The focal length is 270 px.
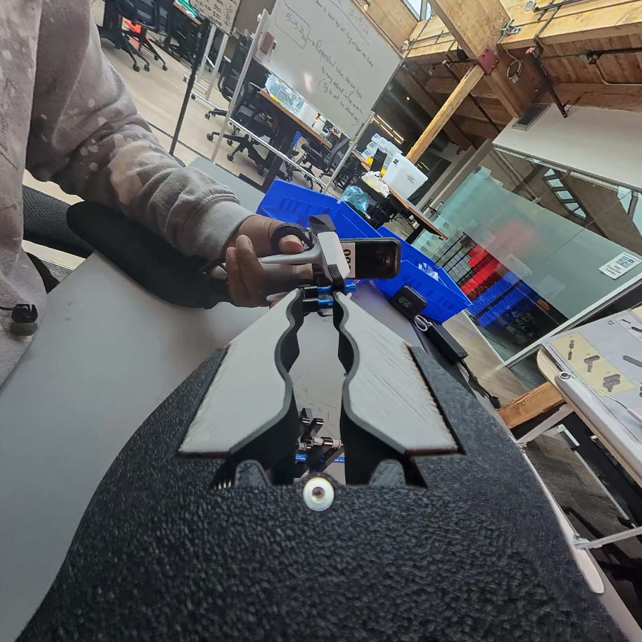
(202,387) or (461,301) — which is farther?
(461,301)

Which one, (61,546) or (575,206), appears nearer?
(61,546)

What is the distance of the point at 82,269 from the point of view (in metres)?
0.26

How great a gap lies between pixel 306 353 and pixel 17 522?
268mm

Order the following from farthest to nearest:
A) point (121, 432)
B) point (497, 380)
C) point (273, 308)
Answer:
point (497, 380) → point (121, 432) → point (273, 308)

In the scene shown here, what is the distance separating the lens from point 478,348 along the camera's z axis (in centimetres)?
356.0

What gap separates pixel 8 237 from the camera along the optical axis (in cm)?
19.4

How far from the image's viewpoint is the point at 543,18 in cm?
350.6

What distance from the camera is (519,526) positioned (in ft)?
0.17

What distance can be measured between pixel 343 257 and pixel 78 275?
0.25 meters

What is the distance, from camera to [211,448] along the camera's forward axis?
64 millimetres

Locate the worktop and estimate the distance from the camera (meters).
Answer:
(103, 346), 0.219 meters

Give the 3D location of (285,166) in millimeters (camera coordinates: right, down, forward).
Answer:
(-528, -2286, 3991)

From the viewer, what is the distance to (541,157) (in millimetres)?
4248

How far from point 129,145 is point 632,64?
5723 millimetres

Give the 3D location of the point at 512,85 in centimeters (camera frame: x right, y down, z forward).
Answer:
(316.7, -389.1, 444.9)

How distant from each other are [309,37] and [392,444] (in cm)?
260.1

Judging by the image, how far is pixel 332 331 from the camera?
437mm
